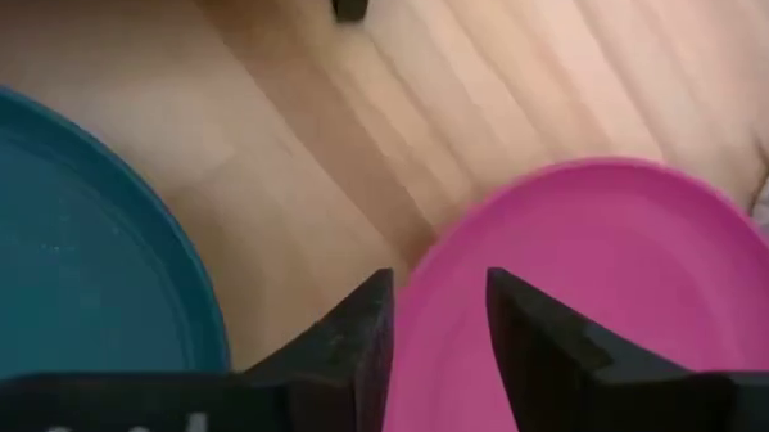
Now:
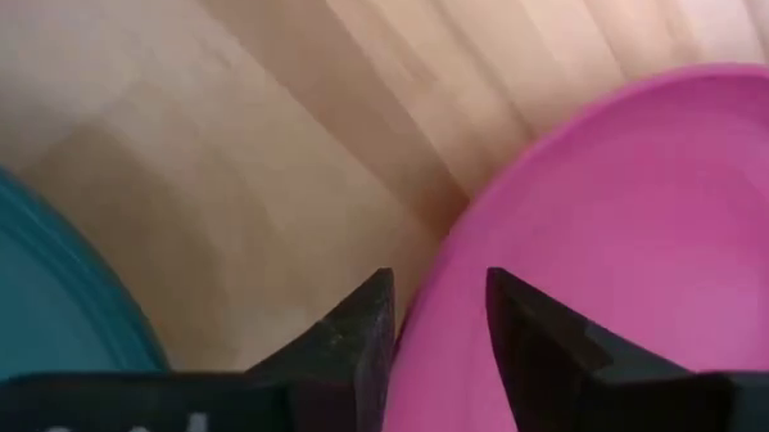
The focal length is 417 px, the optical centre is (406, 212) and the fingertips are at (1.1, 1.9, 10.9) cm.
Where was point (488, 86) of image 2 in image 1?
[460, 171]
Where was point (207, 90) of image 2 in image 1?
[274, 167]
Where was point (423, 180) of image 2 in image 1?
[409, 232]
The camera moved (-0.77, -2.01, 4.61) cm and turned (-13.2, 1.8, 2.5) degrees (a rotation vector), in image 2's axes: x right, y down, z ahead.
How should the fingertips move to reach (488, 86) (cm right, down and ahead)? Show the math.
In image 1: (460, 171)
Lens distortion: small
Without the rotation = (460, 171) rotated by (13.2, -1.8, -2.5) degrees = (445, 68)
Shift in x = 445 - 488 = -43 px
Pixels from centre = 445 - 406 = 39 px
Depth = (focal length × move right - pixels from centre × move ahead) / shift = (417 × (-0.77) - 39 × 4.61) / (-43) = (-321.09 - 179.79) / (-43) = -500.88 / (-43) = 11.6 cm
Right of the camera = (x - centre x) × depth / focal length = (488 - 406) × 11.6 / 417 = 2.3 cm
Down from the camera = (y - centre y) × depth / focal length = (86 - 212) × 11.6 / 417 = -3.5 cm
Offset = (right, down, depth) - fingertips = (2.3, -3.5, 11.6) - (1.1, 1.9, 10.9) = (1.2, -5.4, 0.7) cm
Between the fingers? no
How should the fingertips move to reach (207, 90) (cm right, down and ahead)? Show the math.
In image 1: (274, 167)
Lens distortion: small
Without the rotation = (274, 167) rotated by (13.2, -1.8, -2.5) degrees = (248, 71)
Shift in x = 248 - 207 = 41 px
Pixels from centre = 248 - 406 = -158 px
Depth = (focal length × move right - pixels from centre × move ahead) / shift = (417 × (-0.77) - (-158) × 4.61) / 41 = (-321.09 - (-728.38)) / 41 = 407.29 / 41 = 9.9 cm
Right of the camera = (x - centre x) × depth / focal length = (207 - 406) × 9.9 / 417 = -4.7 cm
Down from the camera = (y - centre y) × depth / focal length = (90 - 212) × 9.9 / 417 = -2.9 cm
Offset = (right, down, depth) - fingertips = (-4.7, -2.9, 9.9) - (1.1, 1.9, 10.9) = (-5.8, -4.8, -1.0) cm
Between the fingers? no
